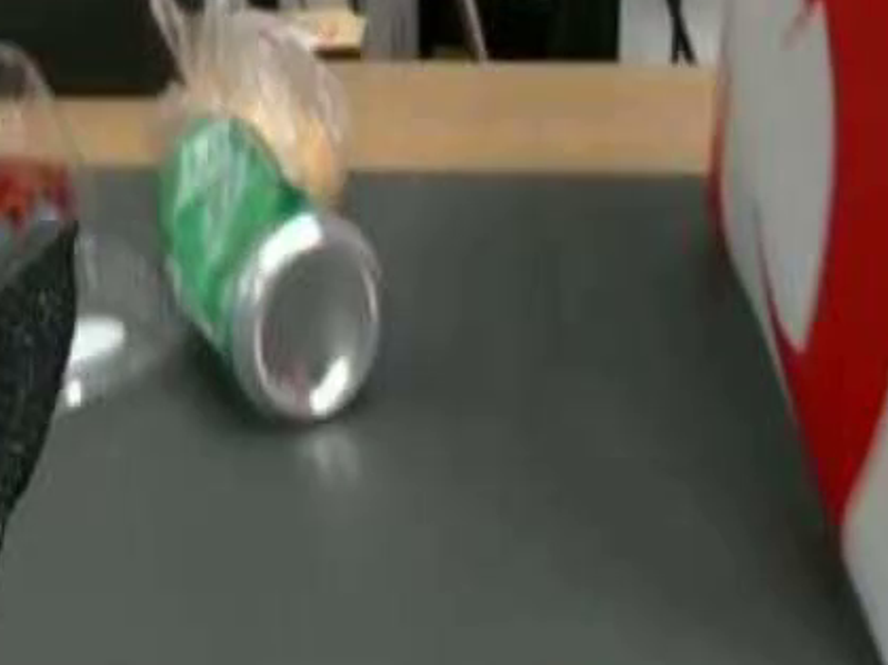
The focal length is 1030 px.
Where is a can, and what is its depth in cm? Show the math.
Location: (274, 274)
Edge pixels: (202, 332), (323, 211)
Size in the image = sqrt((323 - 202)^2 + (332 - 211)^2) = 171 px
Physical size: about 5.7 cm
Distance from the camera = focal length * physical size / size in the image = 1030 * 5.7 / 171 = 34.3 cm
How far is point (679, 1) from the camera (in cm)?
240.4
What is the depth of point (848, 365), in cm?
26.0
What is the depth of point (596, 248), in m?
0.47
